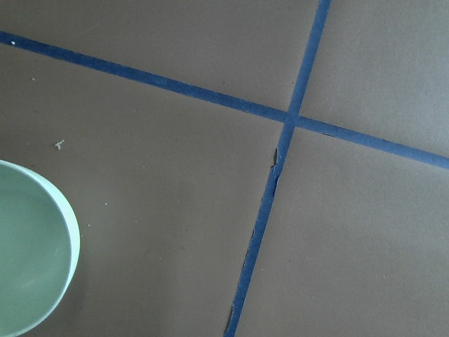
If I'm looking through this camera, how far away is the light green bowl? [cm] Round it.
28 cm
